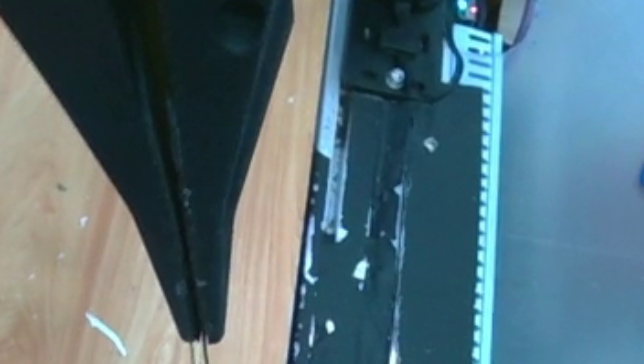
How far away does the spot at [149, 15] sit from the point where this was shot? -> About 11.9 centimetres.
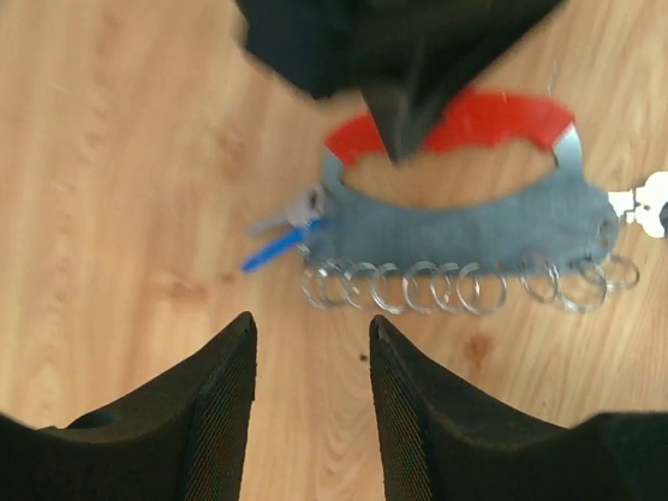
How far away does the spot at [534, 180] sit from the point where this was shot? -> About 24.6 centimetres.
